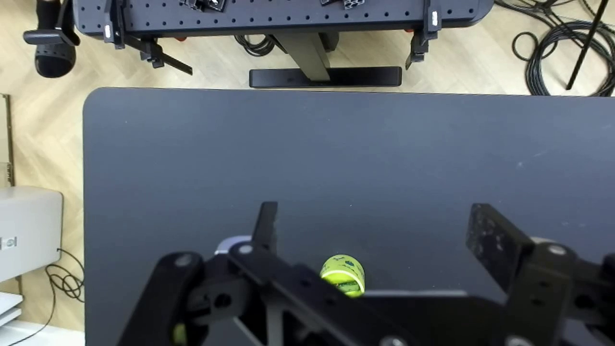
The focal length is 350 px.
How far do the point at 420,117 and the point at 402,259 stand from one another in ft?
0.89

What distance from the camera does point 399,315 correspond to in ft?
0.28

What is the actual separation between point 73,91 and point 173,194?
1.22 m

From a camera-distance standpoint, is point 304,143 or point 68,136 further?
point 68,136

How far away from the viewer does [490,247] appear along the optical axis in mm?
141

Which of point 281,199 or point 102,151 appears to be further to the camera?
point 102,151

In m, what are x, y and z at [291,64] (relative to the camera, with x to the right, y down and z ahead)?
(-0.072, -0.439, 1.404)

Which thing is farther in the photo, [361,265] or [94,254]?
[94,254]

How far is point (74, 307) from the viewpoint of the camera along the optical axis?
5.487 feet

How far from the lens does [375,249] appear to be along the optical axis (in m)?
0.68

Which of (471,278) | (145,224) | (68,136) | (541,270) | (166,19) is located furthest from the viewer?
(68,136)

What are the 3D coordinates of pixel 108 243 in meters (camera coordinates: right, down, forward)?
(-0.434, 0.150, 0.763)

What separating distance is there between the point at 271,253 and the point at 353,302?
0.152ft

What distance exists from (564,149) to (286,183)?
0.50 meters

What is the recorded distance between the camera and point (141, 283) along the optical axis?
2.490 ft

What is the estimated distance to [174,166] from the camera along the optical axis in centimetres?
72.7

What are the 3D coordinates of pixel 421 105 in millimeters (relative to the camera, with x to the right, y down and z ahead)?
(205, -128, 645)

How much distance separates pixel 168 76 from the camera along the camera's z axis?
1.50 meters

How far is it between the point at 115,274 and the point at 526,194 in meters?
0.84

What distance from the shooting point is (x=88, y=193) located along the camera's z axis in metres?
0.76

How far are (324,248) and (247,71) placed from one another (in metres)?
0.98

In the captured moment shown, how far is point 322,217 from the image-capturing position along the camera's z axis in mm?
688

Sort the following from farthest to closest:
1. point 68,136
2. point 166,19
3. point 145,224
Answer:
point 68,136
point 145,224
point 166,19
